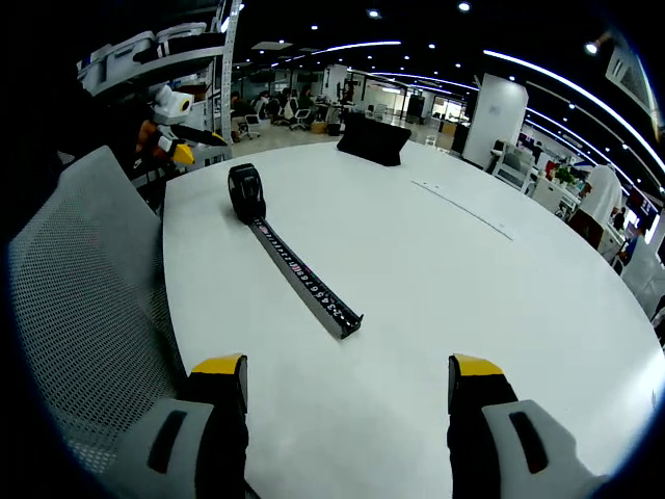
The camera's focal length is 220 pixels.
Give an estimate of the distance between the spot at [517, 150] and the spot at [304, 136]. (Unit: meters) 3.827 m
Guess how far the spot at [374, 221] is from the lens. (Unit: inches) 14.6 in
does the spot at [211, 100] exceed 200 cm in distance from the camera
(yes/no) no
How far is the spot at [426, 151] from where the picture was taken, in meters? 0.949 m
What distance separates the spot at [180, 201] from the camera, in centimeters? 39.0 cm
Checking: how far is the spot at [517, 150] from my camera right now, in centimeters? 192.4 cm
